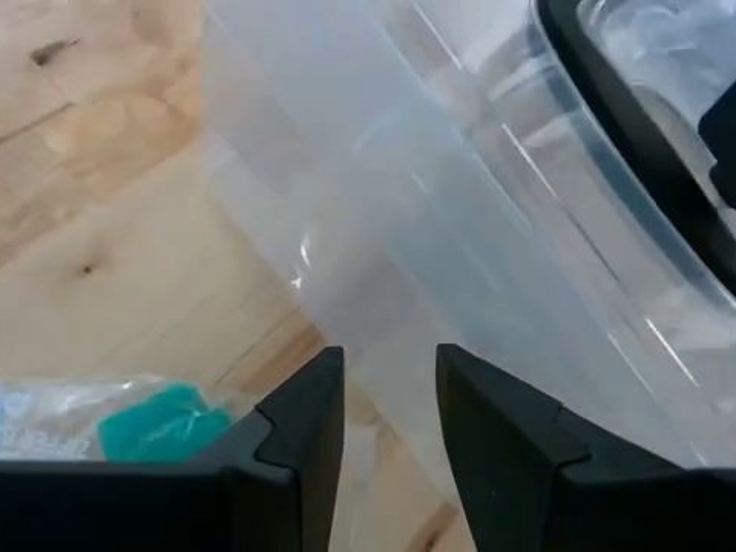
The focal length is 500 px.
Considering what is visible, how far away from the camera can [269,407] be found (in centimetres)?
7.2

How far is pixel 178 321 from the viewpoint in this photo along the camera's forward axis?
8.42 inches

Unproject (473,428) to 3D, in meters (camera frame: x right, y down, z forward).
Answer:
(0.017, 0.025, 0.083)

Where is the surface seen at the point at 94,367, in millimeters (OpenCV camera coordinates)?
(-112, 37, 196)

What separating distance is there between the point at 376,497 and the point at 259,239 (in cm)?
13.3

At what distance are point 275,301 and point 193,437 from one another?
0.075 m

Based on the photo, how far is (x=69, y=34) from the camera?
0.740 feet

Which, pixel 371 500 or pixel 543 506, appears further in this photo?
pixel 371 500

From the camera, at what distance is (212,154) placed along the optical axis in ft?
0.786

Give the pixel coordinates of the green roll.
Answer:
(163,427)

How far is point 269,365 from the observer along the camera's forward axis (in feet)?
0.738

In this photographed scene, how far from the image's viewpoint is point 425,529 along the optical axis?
0.772ft

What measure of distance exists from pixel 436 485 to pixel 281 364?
0.097 metres

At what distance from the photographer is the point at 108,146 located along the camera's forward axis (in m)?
0.220

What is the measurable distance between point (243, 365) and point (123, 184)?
0.098m

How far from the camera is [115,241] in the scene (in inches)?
8.32

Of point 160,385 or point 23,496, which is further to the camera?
point 160,385

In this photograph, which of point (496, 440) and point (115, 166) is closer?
point (496, 440)
